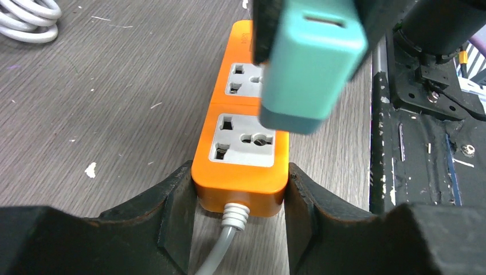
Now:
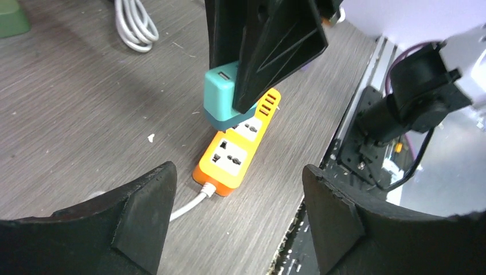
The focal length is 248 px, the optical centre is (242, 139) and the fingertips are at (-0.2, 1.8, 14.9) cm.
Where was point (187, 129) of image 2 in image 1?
[149, 135]
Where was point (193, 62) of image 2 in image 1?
[132, 33]
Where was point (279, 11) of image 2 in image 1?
out of view
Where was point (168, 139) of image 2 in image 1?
[122, 162]
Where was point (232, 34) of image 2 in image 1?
out of view
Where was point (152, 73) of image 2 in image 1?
[69, 68]
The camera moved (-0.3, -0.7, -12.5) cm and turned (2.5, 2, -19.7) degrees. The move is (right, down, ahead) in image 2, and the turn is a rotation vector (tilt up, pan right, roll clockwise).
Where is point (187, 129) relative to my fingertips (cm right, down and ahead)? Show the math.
In image 1: (149, 135)
Lens distortion: small
Corrected for the turn = (149, 135) rotated by (-2.5, -2, 19.7) degrees = (144, 113)
Disparity in x = 144 − 187 = -43 px
Pixels from centre = 144 − 242 = -98 px
Depth = (focal length × move right − pixels from centre × move ahead) / disparity = (248 × (-0.3) − (-98) × (-12.5)) / (-43) = (-74.4 − 1225) / (-43) = -1299.4 / (-43) = 30.2 cm
Right of the camera = (x − centre x) × depth / focal length = (187 − 242) × 30.2 / 248 = -6.7 cm
Down from the camera = (y − centre y) × depth / focal length = (129 − 139) × 30.2 / 248 = -1.2 cm
From the fingertips = (right, down, depth) − fingertips = (-6.7, -1.2, 30.2) − (-0.2, 1.8, 14.9) = (-6.5, -3.0, 15.3) cm
If I closed now, would that point be between the fingertips? no
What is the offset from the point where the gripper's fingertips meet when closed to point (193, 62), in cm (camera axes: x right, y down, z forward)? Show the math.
In image 1: (132, 33)
Lens distortion: small
Corrected for the turn = (132, 33) rotated by (-2.5, -2, 19.7) degrees = (164, 12)
Disparity in y = 12 − 62 = -50 px
Pixels from centre = 12 − 139 = -127 px
Depth = (focal length × move down − pixels from centre × move ahead) / disparity = (248 × (-0.7) − (-127) × (-12.5)) / (-50) = (-173.6 − 1587.5) / (-50) = -1761.1 / (-50) = 35.2 cm
Right of the camera = (x − centre x) × depth / focal length = (193 − 242) × 35.2 / 248 = -7.0 cm
Down from the camera = (y − centre y) × depth / focal length = (62 − 139) × 35.2 / 248 = -10.9 cm
From the fingertips = (right, down, depth) − fingertips = (-7.0, -10.9, 35.2) − (-0.2, 1.8, 14.9) = (-6.8, -12.7, 20.3) cm
If I closed now, would that point be between the fingertips? no
